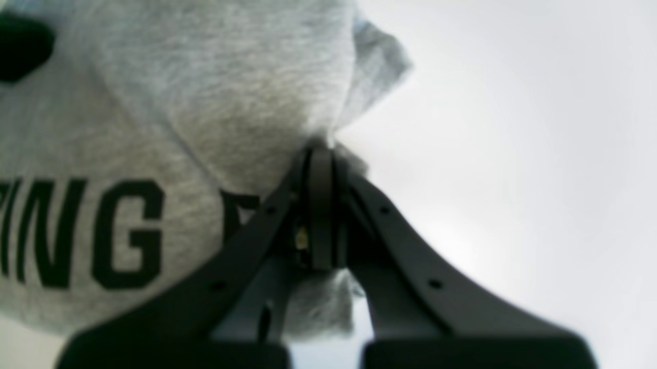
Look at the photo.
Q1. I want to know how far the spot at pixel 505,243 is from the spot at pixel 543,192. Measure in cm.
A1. 2.4 cm.

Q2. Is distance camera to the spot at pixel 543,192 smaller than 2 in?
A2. No.

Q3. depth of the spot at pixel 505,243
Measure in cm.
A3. 10.8 cm.

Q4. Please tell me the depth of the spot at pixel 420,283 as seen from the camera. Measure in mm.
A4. 58 mm.

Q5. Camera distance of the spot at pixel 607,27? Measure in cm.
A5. 10.6 cm.

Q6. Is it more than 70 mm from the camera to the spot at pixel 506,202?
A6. Yes.

